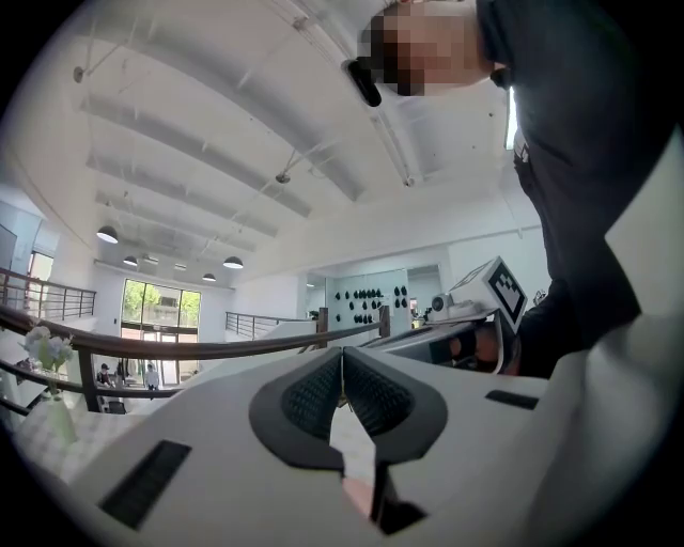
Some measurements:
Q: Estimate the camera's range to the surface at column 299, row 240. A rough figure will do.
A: ~4.2 metres.
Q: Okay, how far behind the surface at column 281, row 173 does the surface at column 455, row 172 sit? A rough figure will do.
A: ~0.3 metres.
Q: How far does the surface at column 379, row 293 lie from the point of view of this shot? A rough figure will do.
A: ~4.7 metres.
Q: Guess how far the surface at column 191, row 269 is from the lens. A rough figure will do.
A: ~5.2 metres.
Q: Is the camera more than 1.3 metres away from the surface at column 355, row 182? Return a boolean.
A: True
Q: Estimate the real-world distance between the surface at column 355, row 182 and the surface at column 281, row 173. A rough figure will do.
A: ~1.6 metres.
